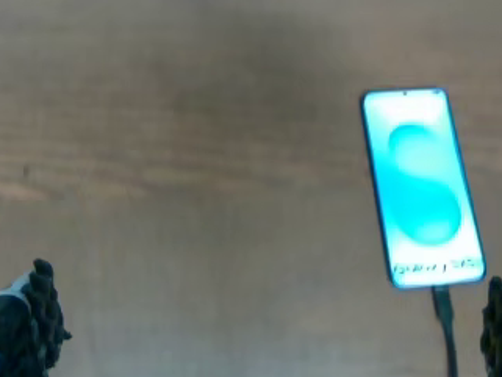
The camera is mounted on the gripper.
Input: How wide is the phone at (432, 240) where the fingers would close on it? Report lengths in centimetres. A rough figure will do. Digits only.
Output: 8
